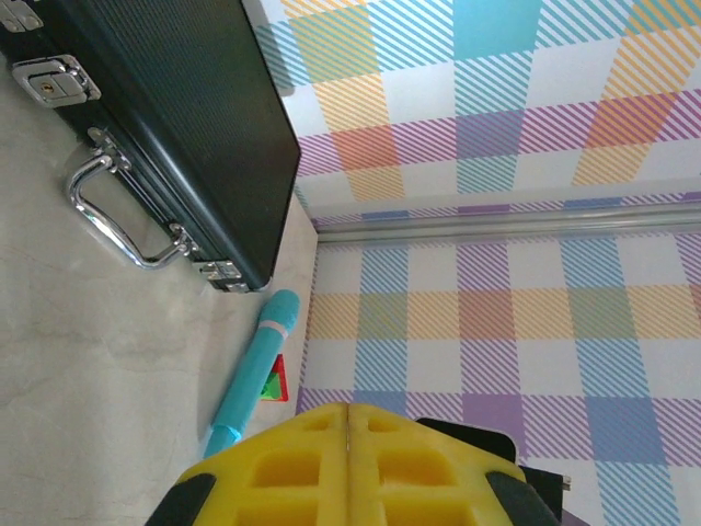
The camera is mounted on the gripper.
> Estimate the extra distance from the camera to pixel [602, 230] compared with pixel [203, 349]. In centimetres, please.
30.7
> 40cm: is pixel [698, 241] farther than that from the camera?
yes
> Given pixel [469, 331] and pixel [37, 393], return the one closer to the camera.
pixel [37, 393]
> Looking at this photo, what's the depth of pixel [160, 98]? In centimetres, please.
27.1
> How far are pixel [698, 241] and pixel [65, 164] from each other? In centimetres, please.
86.5
